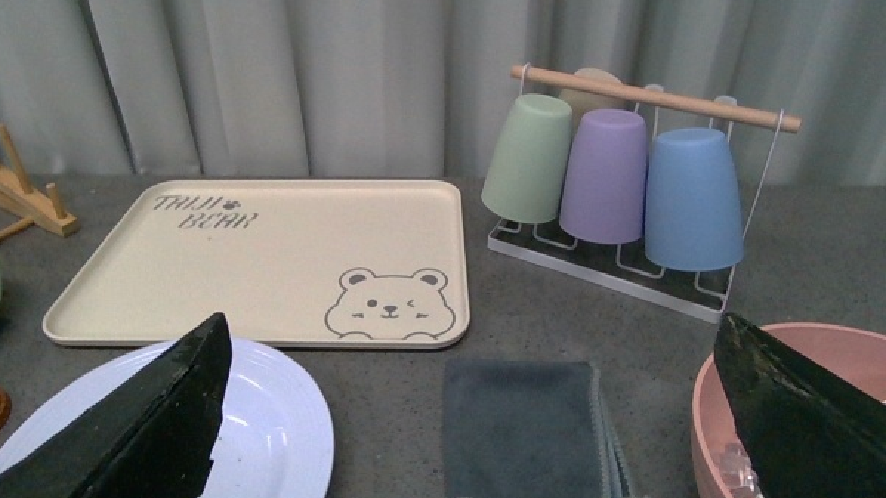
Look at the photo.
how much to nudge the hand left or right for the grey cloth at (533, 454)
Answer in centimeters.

right by 7.3

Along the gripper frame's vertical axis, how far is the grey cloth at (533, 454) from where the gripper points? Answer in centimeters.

down by 28.4

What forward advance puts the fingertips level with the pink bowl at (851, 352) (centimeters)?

20.3

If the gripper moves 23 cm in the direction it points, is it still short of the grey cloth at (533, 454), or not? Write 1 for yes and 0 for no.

0

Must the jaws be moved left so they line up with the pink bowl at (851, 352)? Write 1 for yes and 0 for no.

0

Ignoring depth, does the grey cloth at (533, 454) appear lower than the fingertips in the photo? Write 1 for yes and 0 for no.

1

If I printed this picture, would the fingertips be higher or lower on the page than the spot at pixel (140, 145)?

lower

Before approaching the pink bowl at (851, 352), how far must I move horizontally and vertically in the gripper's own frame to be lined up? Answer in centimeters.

right by 27.6 / down by 20.8

